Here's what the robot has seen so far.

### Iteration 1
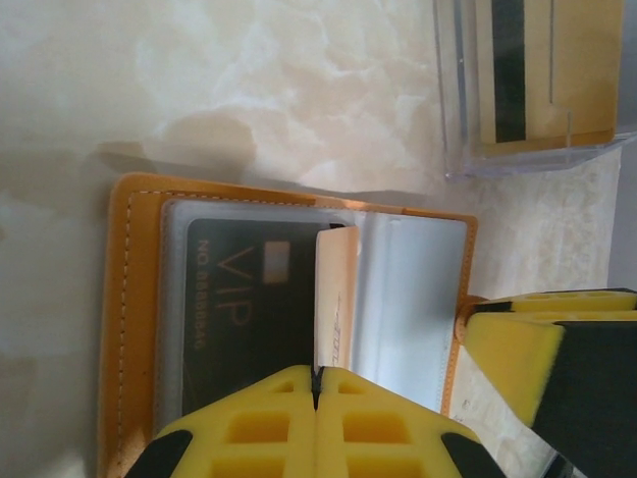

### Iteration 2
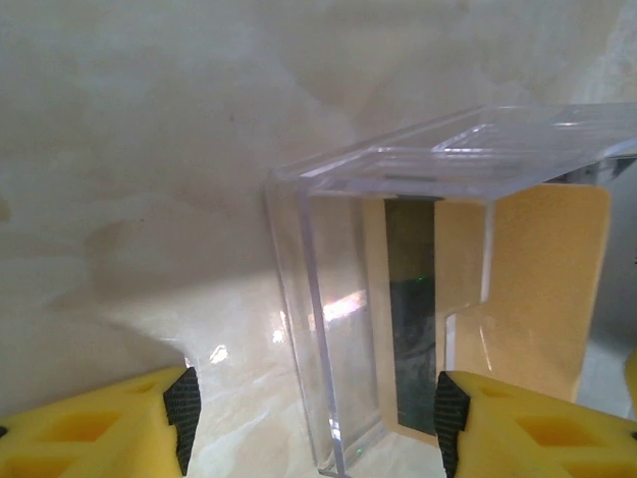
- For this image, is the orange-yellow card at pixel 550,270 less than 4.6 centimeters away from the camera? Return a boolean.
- false
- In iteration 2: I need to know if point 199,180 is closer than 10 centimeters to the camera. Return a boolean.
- true
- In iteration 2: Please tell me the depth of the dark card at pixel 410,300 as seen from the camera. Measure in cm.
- ~11.2 centimeters
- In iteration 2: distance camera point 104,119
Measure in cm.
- ~7.0 centimeters
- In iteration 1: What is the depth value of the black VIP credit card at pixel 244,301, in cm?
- ~10.0 centimeters
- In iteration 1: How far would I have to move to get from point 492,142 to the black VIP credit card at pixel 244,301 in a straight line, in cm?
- ~15.3 centimeters
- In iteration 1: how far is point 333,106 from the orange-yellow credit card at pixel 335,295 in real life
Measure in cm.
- ~6.1 centimeters
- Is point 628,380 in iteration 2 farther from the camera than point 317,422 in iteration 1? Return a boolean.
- true
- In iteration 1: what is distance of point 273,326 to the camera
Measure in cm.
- ~10.6 centimeters
